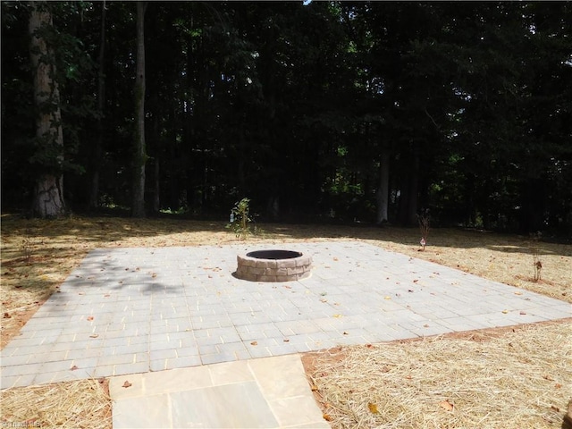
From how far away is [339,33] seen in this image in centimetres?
1328

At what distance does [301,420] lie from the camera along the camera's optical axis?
218cm

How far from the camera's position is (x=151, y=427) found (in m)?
2.08

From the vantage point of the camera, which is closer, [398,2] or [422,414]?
[422,414]

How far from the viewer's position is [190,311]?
401cm

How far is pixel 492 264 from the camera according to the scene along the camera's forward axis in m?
7.11

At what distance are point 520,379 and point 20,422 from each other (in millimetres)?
3251

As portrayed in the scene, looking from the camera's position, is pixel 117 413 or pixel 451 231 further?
pixel 451 231

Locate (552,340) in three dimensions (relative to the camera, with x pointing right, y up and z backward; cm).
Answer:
(245, -115, -338)

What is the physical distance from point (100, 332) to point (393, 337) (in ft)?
8.87

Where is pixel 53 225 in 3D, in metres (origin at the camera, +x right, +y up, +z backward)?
(-6.26, -0.30, -9.91)

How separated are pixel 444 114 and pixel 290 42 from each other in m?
5.97

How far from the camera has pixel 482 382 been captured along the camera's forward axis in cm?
261

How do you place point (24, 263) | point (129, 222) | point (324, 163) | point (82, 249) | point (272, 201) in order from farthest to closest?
point (272, 201) > point (324, 163) > point (129, 222) > point (82, 249) > point (24, 263)

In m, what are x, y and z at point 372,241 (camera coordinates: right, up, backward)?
(2.22, -0.70, -9.50)

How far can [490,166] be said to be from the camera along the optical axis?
14.0 meters

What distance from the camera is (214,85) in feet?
54.2

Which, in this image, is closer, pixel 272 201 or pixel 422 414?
pixel 422 414

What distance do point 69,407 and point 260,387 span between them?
1168 mm

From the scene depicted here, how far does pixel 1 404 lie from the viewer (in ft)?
7.32

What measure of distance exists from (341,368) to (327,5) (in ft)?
45.3

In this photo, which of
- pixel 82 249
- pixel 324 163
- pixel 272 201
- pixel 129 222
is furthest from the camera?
pixel 272 201

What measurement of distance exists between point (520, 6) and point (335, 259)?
12.5 m
